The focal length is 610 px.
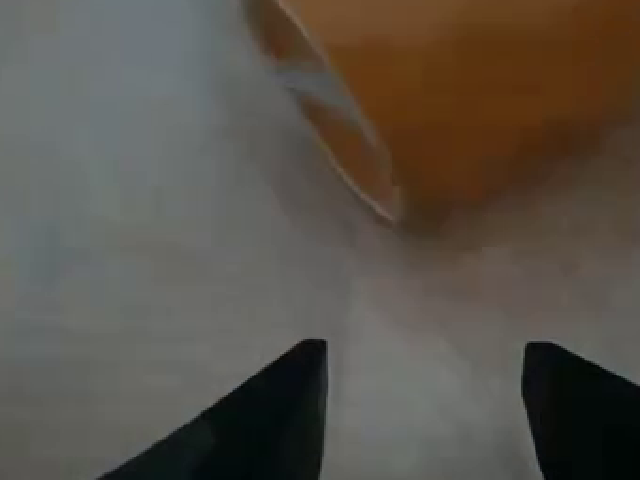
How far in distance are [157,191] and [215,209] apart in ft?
0.068

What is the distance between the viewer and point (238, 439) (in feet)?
0.223

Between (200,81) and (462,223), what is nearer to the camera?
(462,223)

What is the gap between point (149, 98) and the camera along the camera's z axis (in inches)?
8.13

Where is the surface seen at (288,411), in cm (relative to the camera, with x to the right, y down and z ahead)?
(-0.4, 2.1, 7.6)

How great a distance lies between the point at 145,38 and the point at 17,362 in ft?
0.392

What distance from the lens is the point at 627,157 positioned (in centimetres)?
15.2

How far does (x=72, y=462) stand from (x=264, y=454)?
0.340 feet

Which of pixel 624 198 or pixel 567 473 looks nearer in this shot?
pixel 567 473

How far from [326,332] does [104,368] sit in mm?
58

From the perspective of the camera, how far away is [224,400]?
0.263 ft

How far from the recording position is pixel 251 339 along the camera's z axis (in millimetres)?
156

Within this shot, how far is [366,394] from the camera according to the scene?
143mm

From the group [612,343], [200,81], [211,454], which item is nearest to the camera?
[211,454]

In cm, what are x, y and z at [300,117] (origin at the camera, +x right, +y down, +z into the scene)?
(-0.6, -3.8, 19.0)

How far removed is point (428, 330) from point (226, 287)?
5.5 centimetres

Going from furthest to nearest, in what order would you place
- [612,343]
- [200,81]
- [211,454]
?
[200,81] > [612,343] > [211,454]

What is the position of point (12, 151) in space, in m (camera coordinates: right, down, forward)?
(-0.100, -0.029, 0.206)

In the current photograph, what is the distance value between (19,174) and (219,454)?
16.6 centimetres

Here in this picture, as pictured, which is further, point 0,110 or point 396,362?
point 0,110

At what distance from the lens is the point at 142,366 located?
0.158 m

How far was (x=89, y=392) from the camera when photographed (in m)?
0.157

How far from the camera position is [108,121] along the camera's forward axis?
0.672 ft
